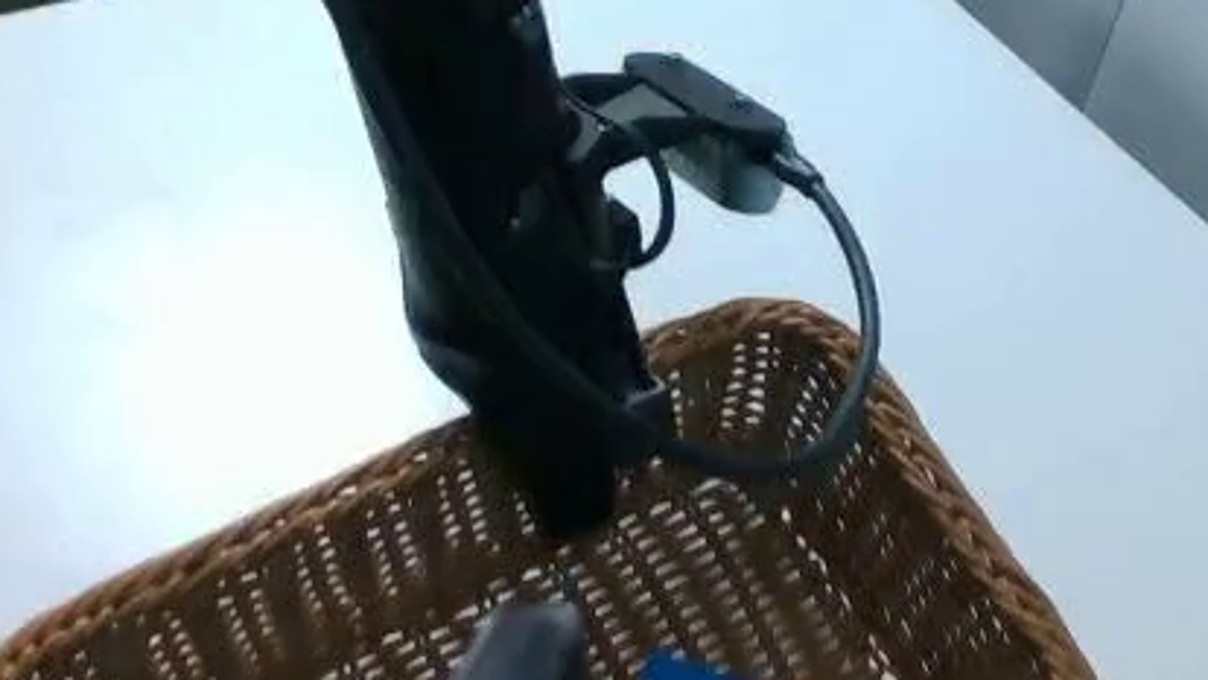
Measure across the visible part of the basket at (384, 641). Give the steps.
Real size ≈ 31.7 cm
Edge pixels: (6, 643), (1069, 640)
Size in pixels = √((1069 − 6)² + (643 − 640)²) = 1063 px
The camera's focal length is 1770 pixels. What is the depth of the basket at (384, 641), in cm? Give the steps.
Depth = focal length × real size / size in pixels = 1770 × 31.7 / 1063 = 52.8 cm
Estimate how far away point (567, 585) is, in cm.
64.8
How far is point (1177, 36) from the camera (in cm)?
93.3
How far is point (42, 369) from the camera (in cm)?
70.3
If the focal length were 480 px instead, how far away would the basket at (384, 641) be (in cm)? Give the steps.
Depth = focal length × real size / size in pixels = 480 × 31.7 / 1063 = 14.3 cm
